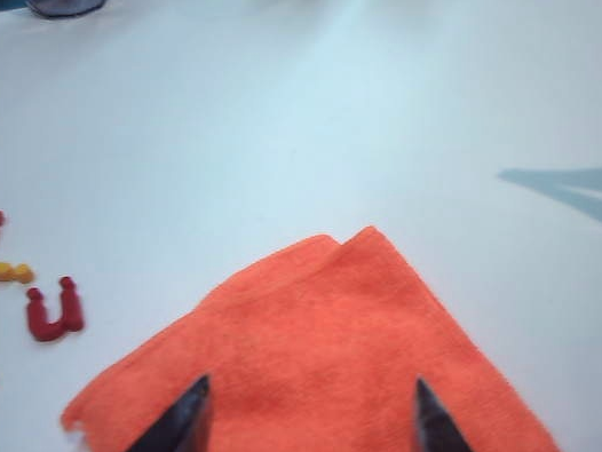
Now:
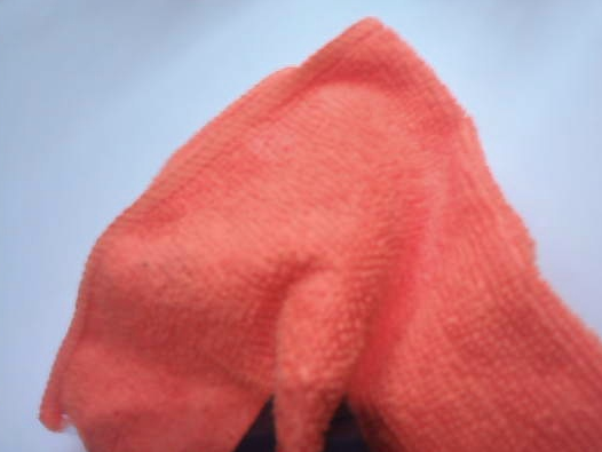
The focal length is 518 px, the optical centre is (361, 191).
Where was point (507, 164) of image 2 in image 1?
[297, 80]
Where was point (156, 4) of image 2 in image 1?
[66, 34]
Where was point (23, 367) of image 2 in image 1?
[27, 190]
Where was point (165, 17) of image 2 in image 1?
[74, 40]
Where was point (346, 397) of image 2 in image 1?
moved
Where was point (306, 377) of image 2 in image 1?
moved
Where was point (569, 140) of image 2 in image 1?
[329, 68]
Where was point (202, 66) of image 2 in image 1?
[105, 60]
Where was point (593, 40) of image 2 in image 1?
[341, 27]
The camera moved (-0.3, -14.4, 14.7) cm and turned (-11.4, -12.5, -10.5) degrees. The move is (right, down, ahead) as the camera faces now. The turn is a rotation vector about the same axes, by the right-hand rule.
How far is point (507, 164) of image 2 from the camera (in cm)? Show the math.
Match in image 1: (297, 80)
Lens distortion: small
Corrected for the turn = (297, 80) rotated by (11.4, 12.5, 10.5) degrees = (443, -34)
Parallax in y = -34 - 164 = -198 px
Pixels from centre = -34 - 191 = -225 px
Depth = (focal length * move down - pixels from centre * move ahead) / parallax = (518 * (-14.4) - (-225) * 14.7) / (-198) = (-7459.2 - (-3307.5)) / (-198) = -4151.7 / (-198) = 21.0 cm
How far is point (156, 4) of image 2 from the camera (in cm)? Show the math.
Match in image 1: (66, 34)
Lens distortion: small
Corrected for the turn = (66, 34) rotated by (11.4, 12.5, 10.5) degrees = (223, -109)
Parallax in y = -109 - 4 = -113 px
Pixels from centre = -109 - 191 = -300 px
Depth = (focal length * move down - pixels from centre * move ahead) / parallax = (518 * (-14.4) - (-300) * 14.7) / (-113) = (-7459.2 - (-4410)) / (-113) = -3049.2 / (-113) = 27.0 cm
